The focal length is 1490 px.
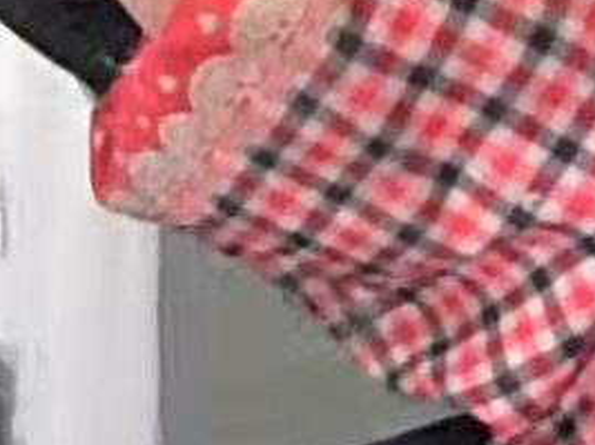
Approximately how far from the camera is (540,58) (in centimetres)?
23.7

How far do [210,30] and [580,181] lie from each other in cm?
6.5

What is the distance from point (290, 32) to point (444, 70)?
0.025m

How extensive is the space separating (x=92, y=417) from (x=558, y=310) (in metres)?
0.467

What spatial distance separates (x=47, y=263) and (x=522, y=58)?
1.740ft

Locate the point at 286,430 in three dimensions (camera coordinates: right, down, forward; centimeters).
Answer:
(-0.4, 8.2, 58.5)

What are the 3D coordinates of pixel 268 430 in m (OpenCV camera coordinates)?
(-0.012, 0.082, 0.586)

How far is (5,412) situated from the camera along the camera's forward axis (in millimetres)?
729

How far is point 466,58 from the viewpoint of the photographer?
0.775ft

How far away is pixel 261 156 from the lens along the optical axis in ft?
0.818

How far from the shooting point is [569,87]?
0.787ft

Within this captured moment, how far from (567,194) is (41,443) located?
50.0cm

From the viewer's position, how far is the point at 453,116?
241mm

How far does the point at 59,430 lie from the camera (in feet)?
2.291

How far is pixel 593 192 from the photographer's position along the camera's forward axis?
0.243 metres

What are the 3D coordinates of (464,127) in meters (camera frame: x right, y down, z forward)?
(0.027, -0.015, 0.242)

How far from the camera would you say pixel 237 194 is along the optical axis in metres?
0.255
